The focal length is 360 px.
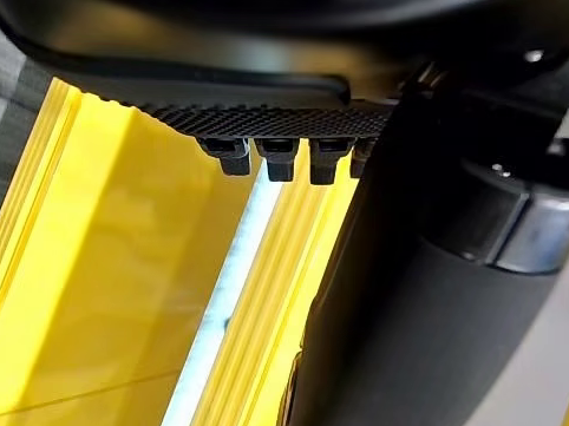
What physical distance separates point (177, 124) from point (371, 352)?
0.228 feet

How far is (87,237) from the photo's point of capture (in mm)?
581

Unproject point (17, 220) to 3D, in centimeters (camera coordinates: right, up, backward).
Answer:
(-35.3, -0.9, -49.2)

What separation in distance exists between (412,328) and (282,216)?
261 millimetres

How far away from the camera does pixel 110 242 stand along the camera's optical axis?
0.619m

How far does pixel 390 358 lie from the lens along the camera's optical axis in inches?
2.91

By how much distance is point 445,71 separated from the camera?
2.21 inches

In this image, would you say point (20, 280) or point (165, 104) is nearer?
point (165, 104)

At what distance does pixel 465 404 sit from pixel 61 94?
22.13 inches

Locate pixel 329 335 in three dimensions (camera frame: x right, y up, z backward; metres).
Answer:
(0.010, -0.028, -0.081)

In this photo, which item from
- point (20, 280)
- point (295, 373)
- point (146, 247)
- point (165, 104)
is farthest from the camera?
point (146, 247)

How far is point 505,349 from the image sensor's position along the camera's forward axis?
67mm

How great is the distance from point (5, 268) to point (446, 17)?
0.611m

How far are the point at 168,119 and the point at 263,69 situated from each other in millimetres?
35

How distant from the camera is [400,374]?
0.075m

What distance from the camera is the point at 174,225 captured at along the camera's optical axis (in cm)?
72.9

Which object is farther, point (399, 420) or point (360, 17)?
point (399, 420)

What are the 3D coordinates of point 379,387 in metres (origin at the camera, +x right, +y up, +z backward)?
(0.021, -0.039, -0.078)

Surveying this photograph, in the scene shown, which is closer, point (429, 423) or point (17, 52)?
point (429, 423)

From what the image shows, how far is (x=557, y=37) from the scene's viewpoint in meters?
0.048

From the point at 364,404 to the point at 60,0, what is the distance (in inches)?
3.70

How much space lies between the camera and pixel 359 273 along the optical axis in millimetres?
71

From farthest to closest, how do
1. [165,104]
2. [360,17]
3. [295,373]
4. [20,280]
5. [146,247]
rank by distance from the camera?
[146,247]
[20,280]
[295,373]
[165,104]
[360,17]
